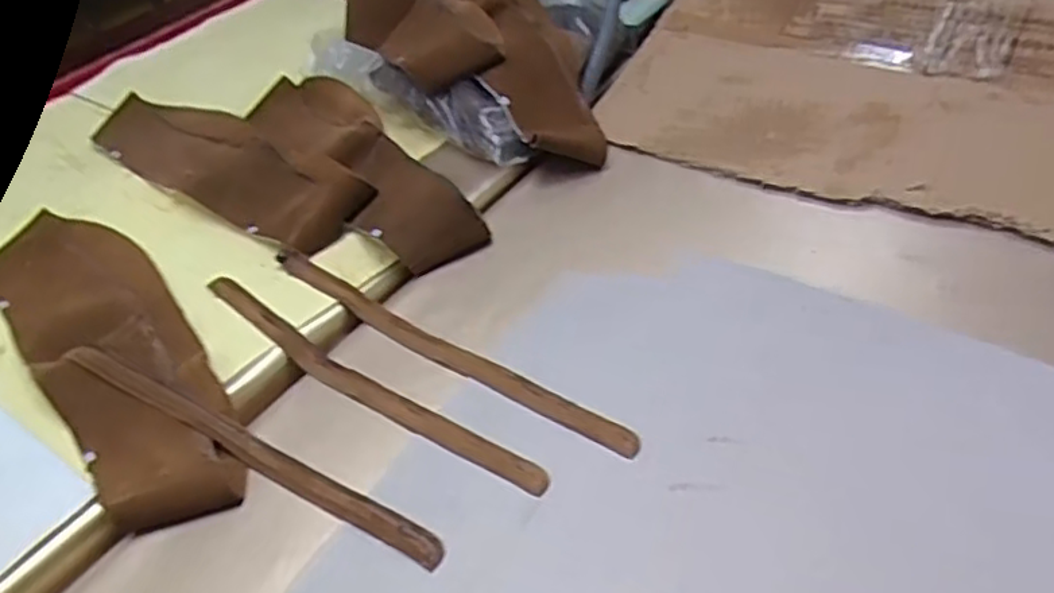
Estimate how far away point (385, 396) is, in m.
0.54
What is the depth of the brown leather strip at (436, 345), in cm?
56.2
